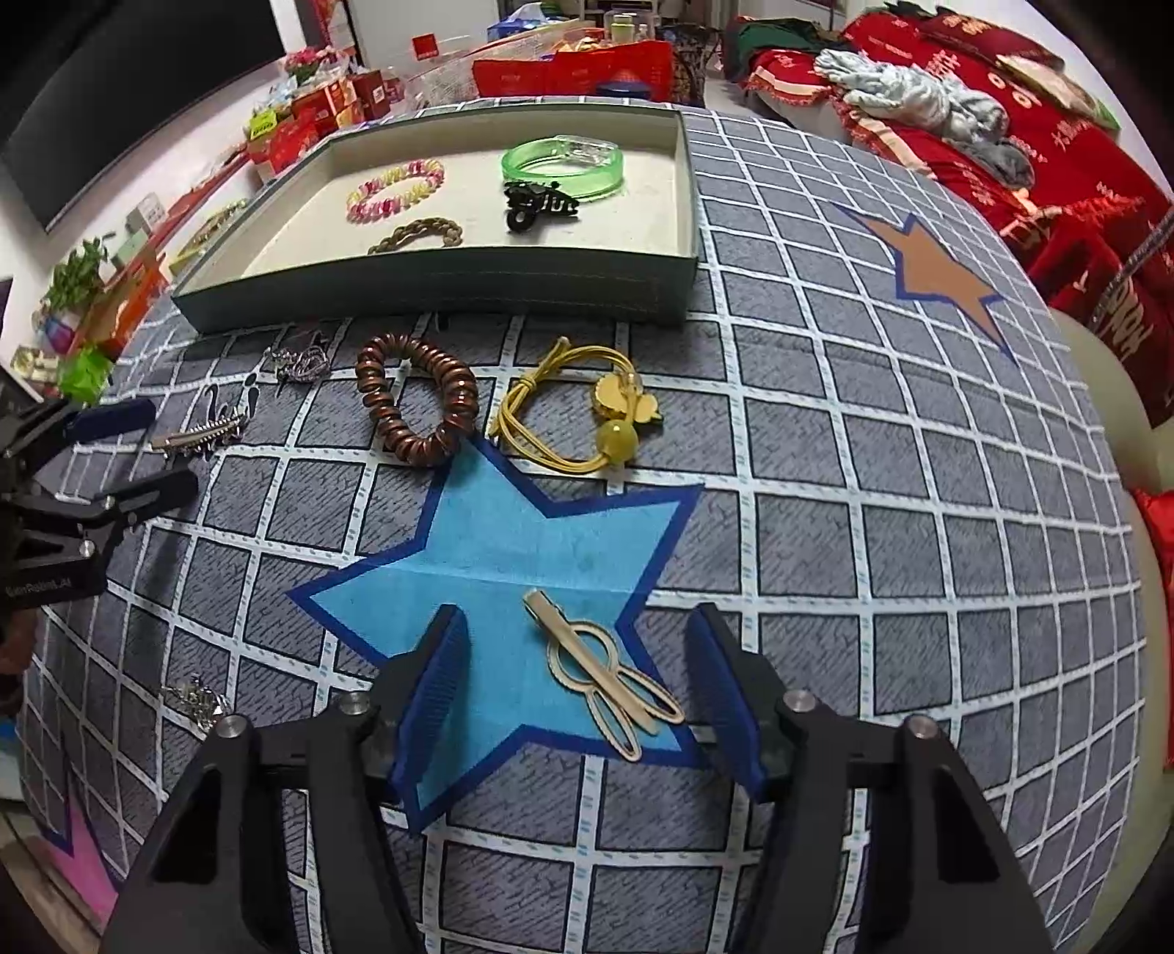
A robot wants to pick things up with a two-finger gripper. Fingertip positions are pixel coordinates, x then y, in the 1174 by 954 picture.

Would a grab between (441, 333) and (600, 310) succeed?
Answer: No

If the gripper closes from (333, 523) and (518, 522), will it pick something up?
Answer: No

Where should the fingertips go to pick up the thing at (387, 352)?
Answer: [[353, 443], [490, 357]]

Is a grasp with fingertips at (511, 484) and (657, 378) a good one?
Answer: Yes

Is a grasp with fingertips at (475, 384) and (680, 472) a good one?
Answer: No

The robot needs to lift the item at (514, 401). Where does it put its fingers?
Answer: [[507, 483], [649, 368]]

